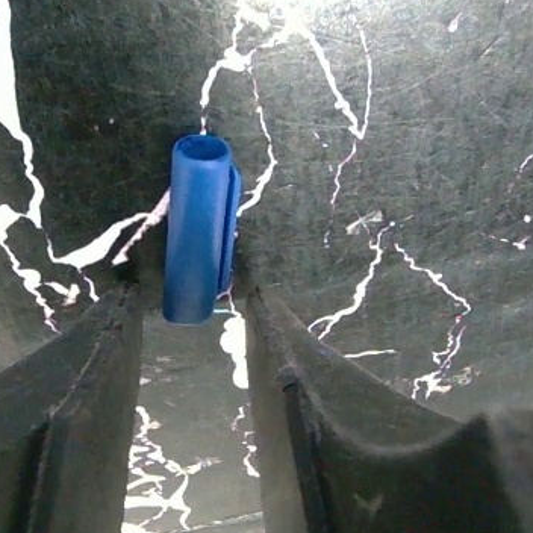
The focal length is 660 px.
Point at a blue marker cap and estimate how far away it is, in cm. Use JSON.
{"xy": [200, 226], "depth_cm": 12.7}
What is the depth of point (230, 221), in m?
0.134
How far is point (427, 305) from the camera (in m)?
0.168
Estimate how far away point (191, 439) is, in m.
0.188
